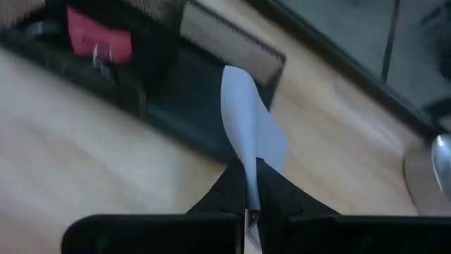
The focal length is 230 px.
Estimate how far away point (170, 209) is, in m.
0.17
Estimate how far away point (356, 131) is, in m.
0.28
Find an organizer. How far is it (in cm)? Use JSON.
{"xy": [211, 49], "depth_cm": 23.3}
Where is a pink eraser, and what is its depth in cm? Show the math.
Location: (98, 39)
Endpoints: (68, 29), (131, 57)
Size in pixels = √((131 − 68)² + (57 − 29)²) = 69 px
Actual size ≈ 5.4 cm
Depth = focal length × actual size ÷ size in pixels = 230 × 5.4 ÷ 69 = 18.0 cm
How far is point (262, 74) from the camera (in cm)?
22.7
